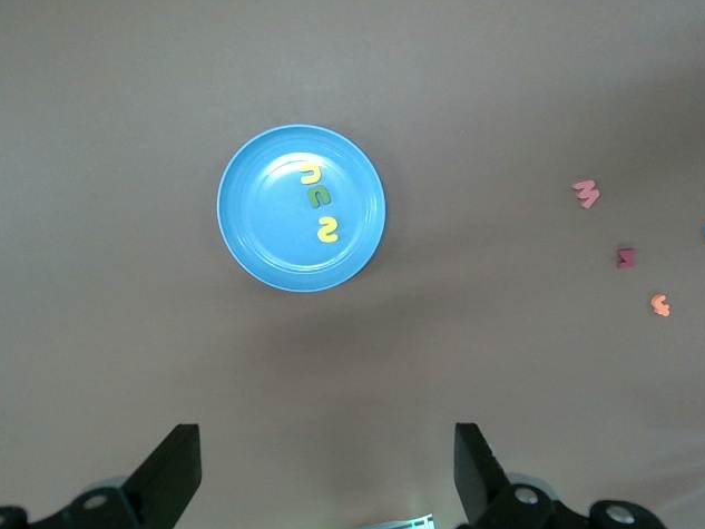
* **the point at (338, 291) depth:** 56 centimetres
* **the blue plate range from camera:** 53 centimetres
